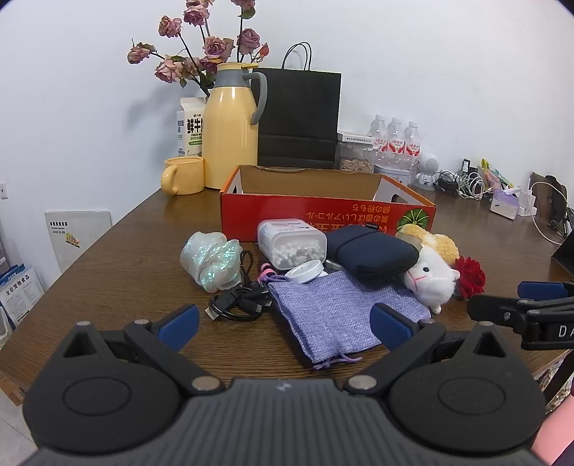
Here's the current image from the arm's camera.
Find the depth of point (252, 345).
8.3 in.
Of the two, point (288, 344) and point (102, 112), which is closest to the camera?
Point (288, 344).
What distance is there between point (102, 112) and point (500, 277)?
47.4 in.
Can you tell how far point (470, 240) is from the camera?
17.6 in.
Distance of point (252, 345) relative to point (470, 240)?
18.7 in.
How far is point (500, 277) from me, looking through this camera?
12.7 in.
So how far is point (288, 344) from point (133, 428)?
7.4 in.
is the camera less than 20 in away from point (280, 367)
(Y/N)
Y.
